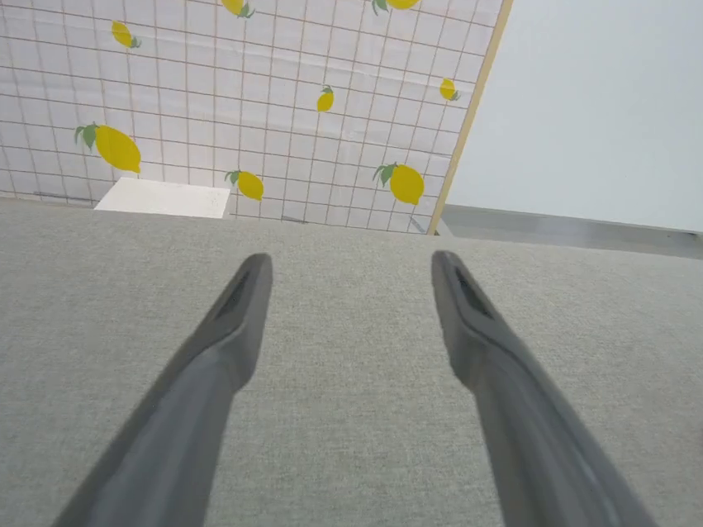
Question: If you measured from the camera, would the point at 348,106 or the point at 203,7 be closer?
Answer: The point at 203,7

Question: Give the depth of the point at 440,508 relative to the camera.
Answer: 6.8 inches

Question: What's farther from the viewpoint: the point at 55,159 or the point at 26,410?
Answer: The point at 55,159

